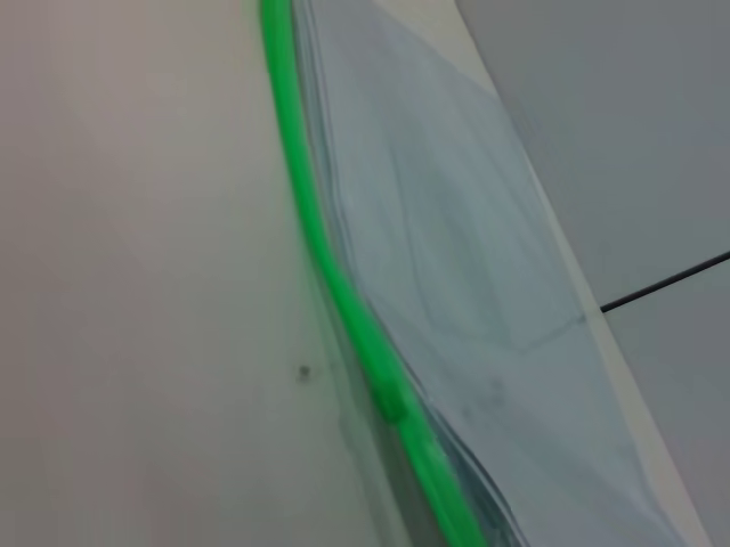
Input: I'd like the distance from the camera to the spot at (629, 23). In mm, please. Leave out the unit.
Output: 450
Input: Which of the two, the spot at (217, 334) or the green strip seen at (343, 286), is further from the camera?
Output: green strip seen at (343, 286)
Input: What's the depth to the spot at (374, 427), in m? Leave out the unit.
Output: 0.214
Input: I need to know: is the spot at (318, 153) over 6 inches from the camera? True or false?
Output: True.
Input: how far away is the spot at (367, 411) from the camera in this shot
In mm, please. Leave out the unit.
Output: 215
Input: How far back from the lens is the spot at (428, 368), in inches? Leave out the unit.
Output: 10.0
